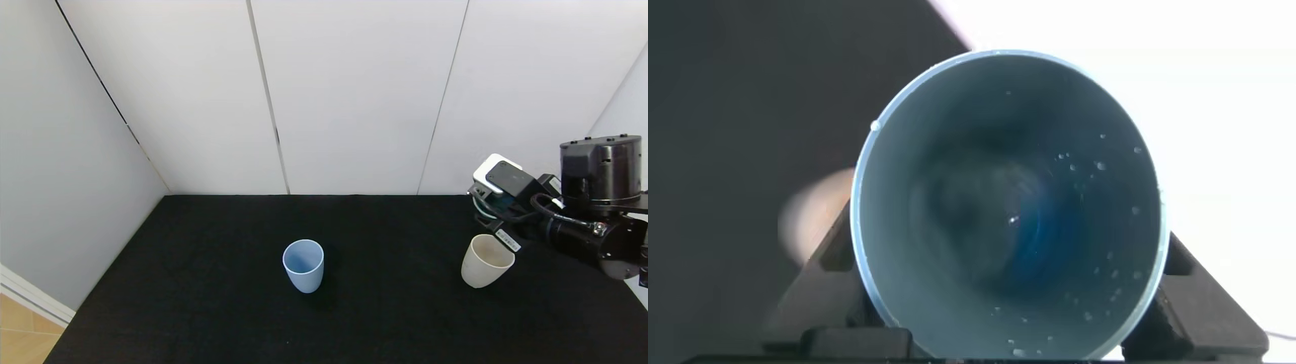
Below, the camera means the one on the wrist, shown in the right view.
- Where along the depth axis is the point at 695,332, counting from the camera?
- 9.0 inches
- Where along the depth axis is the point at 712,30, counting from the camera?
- 9.6 inches
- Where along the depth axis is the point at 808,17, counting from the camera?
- 11.4 inches
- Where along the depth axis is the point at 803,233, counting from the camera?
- 10.9 inches
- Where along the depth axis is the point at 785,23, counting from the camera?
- 10.9 inches
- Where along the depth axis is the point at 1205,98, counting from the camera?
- 17.0 inches
